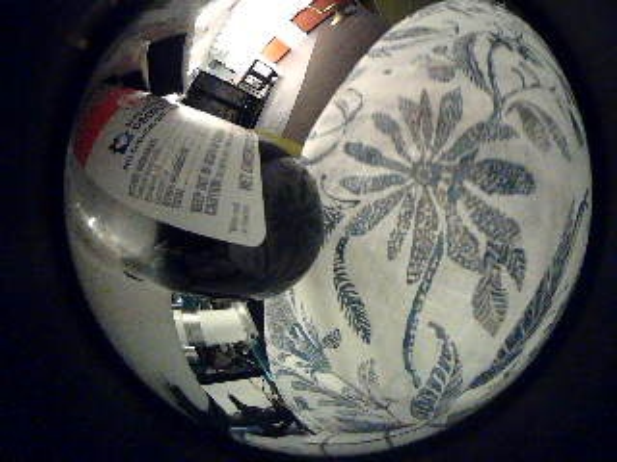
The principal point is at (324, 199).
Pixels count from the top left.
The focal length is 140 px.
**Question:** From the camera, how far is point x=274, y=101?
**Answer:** About 250.8 centimeters.

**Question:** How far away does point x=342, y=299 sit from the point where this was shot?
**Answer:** About 7.2 centimeters.

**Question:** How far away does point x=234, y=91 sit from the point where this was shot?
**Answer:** About 240.4 centimeters.

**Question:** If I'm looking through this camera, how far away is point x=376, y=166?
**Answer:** About 7.7 centimeters.

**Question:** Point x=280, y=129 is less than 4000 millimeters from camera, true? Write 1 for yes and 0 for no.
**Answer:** 1

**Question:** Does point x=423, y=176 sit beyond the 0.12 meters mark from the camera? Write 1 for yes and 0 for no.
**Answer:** 0

